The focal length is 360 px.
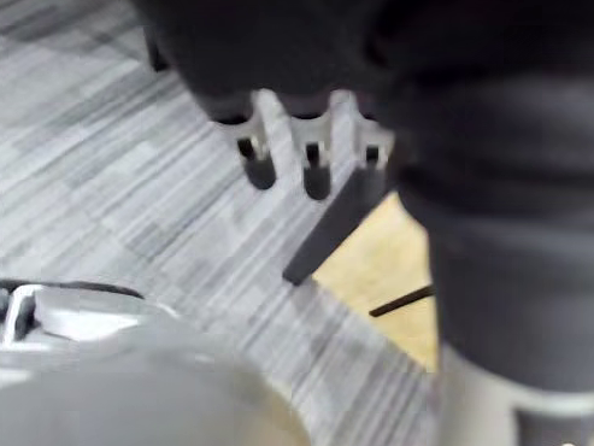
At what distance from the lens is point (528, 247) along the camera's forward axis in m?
0.054

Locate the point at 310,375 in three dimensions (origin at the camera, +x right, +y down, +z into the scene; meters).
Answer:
(0.023, 0.263, 0.610)

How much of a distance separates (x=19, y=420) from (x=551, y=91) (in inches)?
7.83

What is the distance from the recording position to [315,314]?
2.131ft

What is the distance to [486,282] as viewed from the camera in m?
0.063

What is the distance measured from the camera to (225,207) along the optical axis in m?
0.680

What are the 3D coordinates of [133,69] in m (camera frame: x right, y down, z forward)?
(-0.318, -0.298, 0.761)

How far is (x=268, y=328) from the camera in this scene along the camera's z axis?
2.026 ft

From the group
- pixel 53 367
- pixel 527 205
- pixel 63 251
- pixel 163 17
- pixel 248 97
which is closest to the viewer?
pixel 527 205

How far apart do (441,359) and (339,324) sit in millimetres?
591

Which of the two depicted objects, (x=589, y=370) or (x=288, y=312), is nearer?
(x=589, y=370)

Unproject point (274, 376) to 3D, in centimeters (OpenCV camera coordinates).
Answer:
(-3.8, 25.6, 59.4)

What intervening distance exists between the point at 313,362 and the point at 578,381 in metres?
0.590

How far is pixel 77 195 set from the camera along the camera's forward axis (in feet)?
2.079

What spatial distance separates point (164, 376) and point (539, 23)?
0.197 m

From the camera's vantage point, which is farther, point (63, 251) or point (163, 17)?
point (63, 251)

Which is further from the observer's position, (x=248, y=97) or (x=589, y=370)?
(x=248, y=97)

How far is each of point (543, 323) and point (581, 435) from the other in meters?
0.043

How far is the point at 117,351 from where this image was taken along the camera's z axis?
197mm

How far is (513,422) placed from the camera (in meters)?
0.078

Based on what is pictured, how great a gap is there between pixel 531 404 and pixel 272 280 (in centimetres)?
58.8

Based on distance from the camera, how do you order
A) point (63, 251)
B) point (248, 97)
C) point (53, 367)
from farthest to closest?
point (63, 251)
point (53, 367)
point (248, 97)

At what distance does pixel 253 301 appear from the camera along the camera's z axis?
0.628 metres
